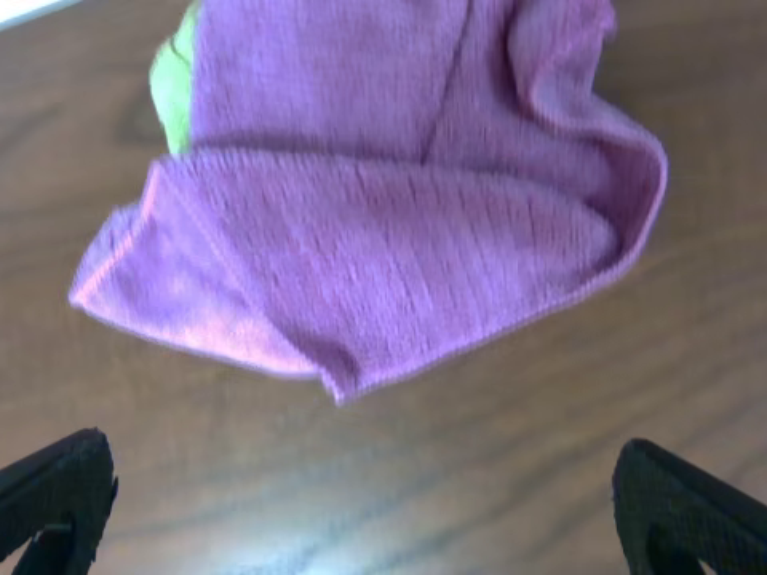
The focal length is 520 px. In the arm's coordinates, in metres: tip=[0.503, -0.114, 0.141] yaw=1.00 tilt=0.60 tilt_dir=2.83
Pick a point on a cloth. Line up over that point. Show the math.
Cloth: at (408, 197)
Spot straight below the gripper: (415, 408)
Offset right in the picture ≈ 0.003 m
Offset up in the picture ≈ 0.078 m
Picture right, in the arm's axes = (cos(yaw), sin(yaw)) = (cos(1.00), sin(1.00)) = (0.540, 0.841)
Picture up, in the arm's axes = (-sin(yaw), cos(yaw)) = (-0.841, 0.540)
Move = offset right × picture right + offset up × picture up = 0.003 × (0.540, 0.841) + 0.078 × (-0.841, 0.540) = (-0.064, 0.045) m
New position = tip + move = (0.503, -0.114) + (-0.064, 0.045) = (0.439, -0.069) m
Length of the move = √((-0.064)² + 0.045²) = 0.078 m
Lined up before the move (within 0.02 m)? 0.078 ≥ 0.02, so no
